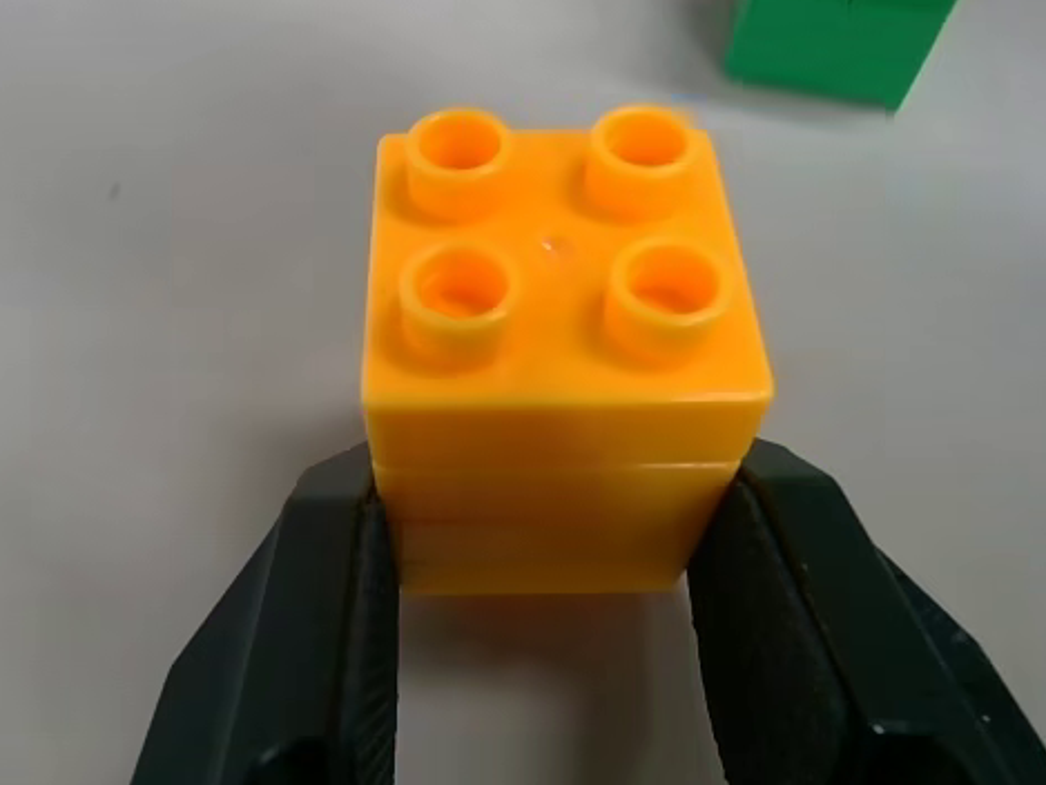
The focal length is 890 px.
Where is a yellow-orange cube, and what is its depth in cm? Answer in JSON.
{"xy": [563, 357], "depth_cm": 7.3}
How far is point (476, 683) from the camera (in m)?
0.09
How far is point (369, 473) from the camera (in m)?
0.08
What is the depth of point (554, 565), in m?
0.09
